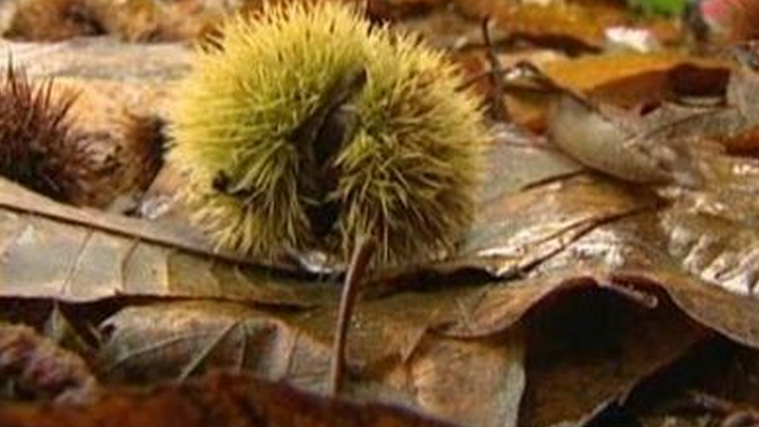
Measured across, the spiky chestnut husk at x=327, y=138 comes to 0.060 m.
Measured from the camera, the spiky chestnut husk at x=327, y=138 is 0.387 m away.
The range from the camera to the fallen leaf at x=711, y=284 is 0.368 m.
Between the spiky chestnut husk at x=327, y=138 and the fallen leaf at x=711, y=284, the distance is 0.079 m.
From the lens, the twig at x=347, y=312 is about 0.339 m away.
